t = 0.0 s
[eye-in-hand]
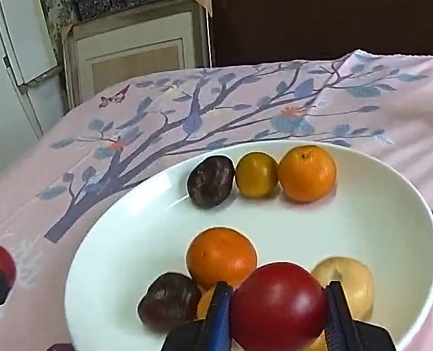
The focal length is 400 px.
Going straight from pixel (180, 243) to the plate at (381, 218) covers sixteen centimetres.
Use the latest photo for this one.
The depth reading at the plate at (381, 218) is twenty-seven centimetres.
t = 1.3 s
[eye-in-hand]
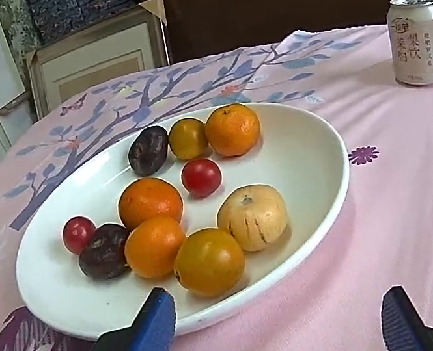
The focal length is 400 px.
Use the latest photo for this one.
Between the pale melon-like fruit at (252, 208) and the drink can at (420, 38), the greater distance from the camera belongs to the drink can.
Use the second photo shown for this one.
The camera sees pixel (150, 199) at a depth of twenty-seven centimetres.
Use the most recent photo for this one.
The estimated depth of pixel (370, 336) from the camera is seventeen centimetres.
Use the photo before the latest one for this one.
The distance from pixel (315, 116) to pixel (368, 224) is twenty-one centimetres.
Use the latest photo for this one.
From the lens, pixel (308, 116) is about thirty-one centimetres away.
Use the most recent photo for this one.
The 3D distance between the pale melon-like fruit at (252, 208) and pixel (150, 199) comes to eight centimetres.
